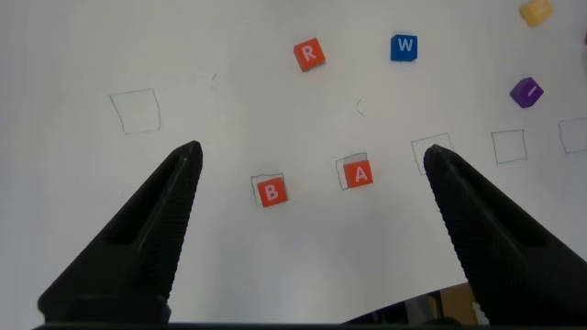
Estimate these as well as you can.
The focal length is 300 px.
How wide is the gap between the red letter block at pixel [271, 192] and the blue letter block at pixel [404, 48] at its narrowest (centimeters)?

21cm

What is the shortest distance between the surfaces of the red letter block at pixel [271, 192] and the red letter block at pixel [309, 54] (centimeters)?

14cm

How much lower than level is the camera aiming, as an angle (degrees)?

81°

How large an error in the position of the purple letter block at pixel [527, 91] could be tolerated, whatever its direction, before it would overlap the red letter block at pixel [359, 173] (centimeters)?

24cm

